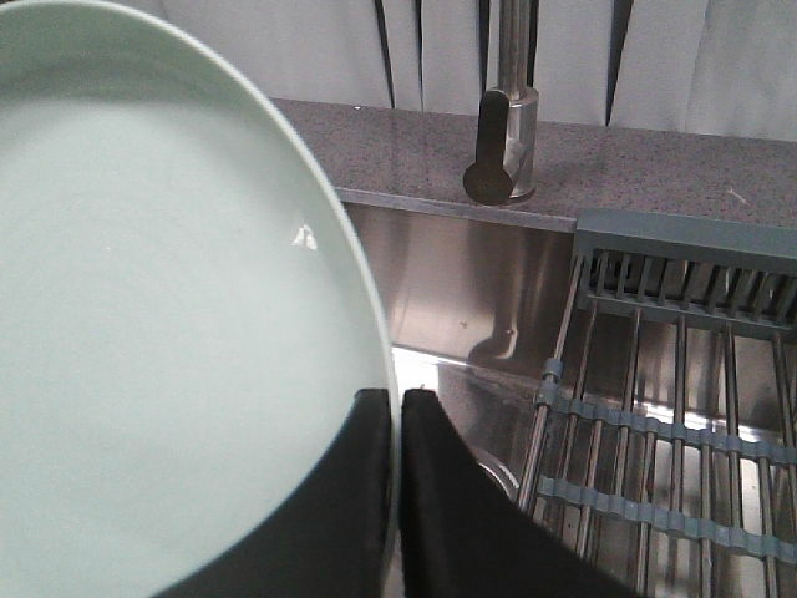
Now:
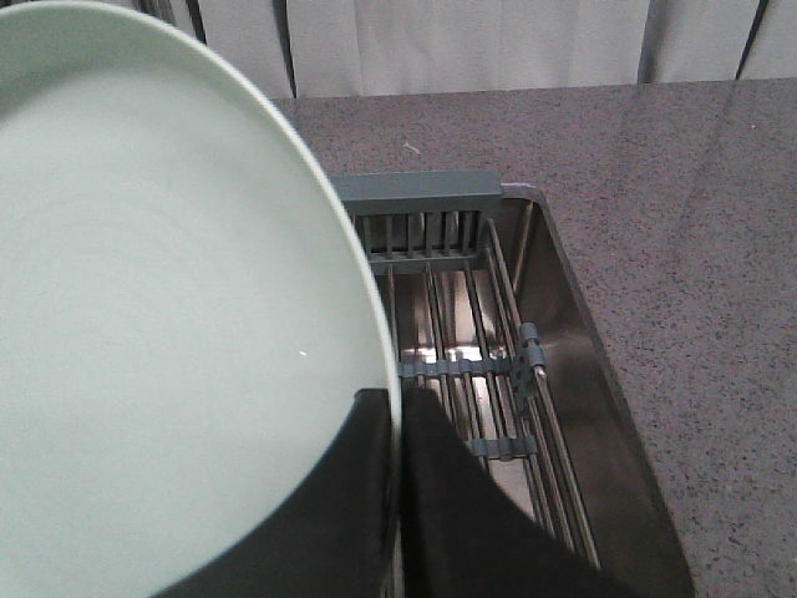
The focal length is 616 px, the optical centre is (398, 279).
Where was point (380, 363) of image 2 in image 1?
moved
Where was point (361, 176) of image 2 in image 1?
[673, 217]
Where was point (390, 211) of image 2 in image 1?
[700, 259]
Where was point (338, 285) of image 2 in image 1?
moved
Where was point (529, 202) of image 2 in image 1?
out of view
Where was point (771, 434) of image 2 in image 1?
out of view
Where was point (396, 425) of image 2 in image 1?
on the gripper
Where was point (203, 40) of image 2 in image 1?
[531, 61]
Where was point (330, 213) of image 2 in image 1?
moved
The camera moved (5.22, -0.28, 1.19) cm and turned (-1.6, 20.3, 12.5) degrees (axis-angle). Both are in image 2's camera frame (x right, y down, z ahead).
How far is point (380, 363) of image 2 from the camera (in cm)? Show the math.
Same point in image 1: it moved, so can't triangulate
Estimated depth ≈ 13.9 cm
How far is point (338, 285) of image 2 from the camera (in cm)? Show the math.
Same point in image 1: it moved, so can't triangulate
Estimated depth ≈ 14.4 cm
